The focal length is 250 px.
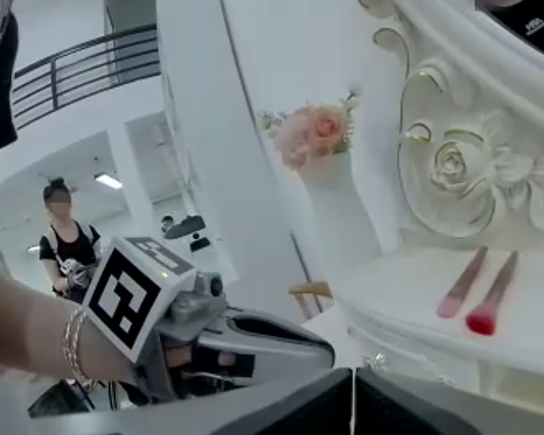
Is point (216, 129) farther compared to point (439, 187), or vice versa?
point (216, 129)

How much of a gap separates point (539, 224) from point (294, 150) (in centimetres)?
27.7

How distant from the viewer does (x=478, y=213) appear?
18.3 cm

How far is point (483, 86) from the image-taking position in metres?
0.15

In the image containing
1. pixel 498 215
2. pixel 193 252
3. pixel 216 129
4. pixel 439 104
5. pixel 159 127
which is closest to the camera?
pixel 498 215

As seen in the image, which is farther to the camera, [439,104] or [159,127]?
[159,127]

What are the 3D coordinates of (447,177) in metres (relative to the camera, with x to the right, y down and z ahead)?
(0.159, -0.043, 0.194)

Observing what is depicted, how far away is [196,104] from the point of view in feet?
2.96

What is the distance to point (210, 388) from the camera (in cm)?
18.7

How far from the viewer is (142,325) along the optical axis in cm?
16.0

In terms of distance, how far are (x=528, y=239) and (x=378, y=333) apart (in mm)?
164

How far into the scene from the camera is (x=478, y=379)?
0.357 ft

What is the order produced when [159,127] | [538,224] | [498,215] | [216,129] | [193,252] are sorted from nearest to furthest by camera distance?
[538,224], [498,215], [216,129], [193,252], [159,127]

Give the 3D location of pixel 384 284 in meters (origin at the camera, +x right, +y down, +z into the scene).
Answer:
(0.110, 0.067, 0.225)

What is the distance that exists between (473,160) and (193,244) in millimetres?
2203

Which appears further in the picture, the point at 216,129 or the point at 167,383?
the point at 216,129

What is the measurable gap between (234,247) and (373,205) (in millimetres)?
650

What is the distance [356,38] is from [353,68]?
4.0 centimetres

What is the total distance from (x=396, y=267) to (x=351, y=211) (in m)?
0.10

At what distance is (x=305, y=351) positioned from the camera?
172 millimetres

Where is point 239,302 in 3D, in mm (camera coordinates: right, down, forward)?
(-127, 305, 913)

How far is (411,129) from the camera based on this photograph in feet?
0.77

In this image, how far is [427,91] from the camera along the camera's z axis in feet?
0.66
